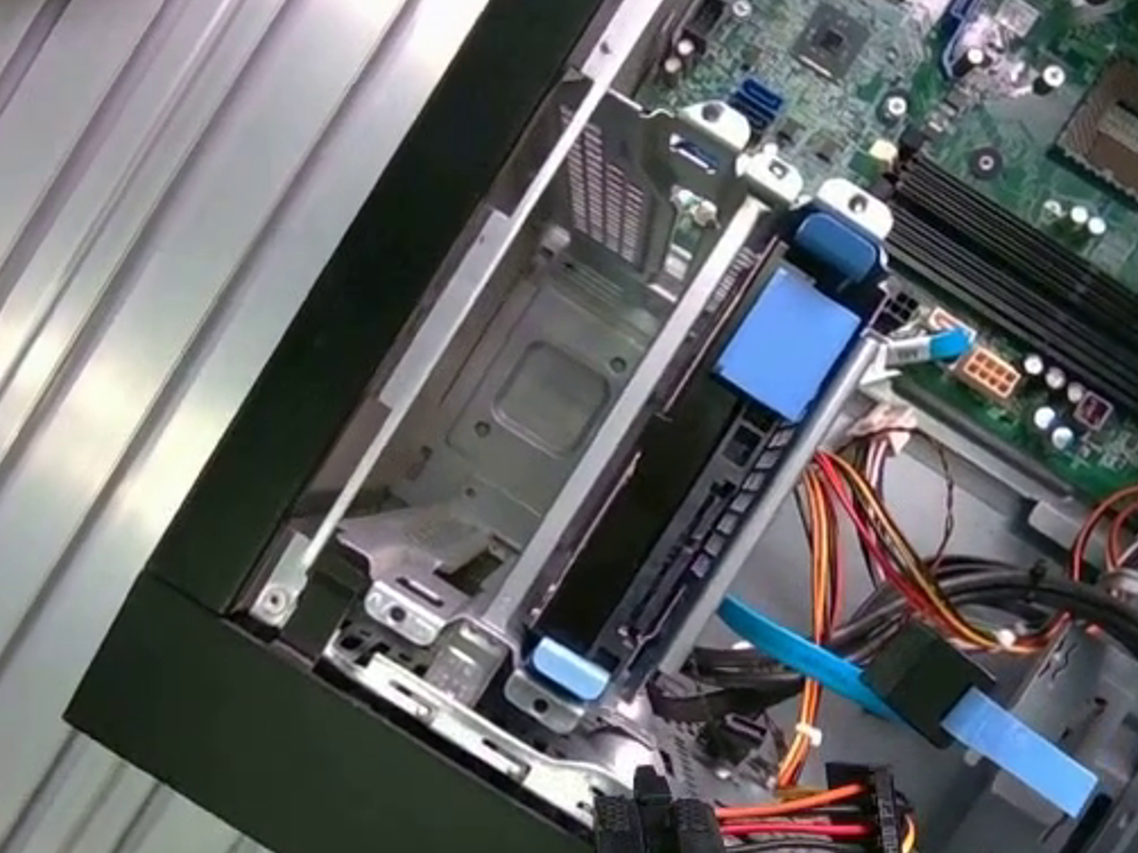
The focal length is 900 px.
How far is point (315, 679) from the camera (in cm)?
17.8
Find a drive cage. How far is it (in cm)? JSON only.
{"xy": [530, 392], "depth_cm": 34.8}
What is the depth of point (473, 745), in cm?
18.3
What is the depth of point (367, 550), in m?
0.196
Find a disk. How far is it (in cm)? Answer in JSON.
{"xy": [654, 541], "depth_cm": 19.6}
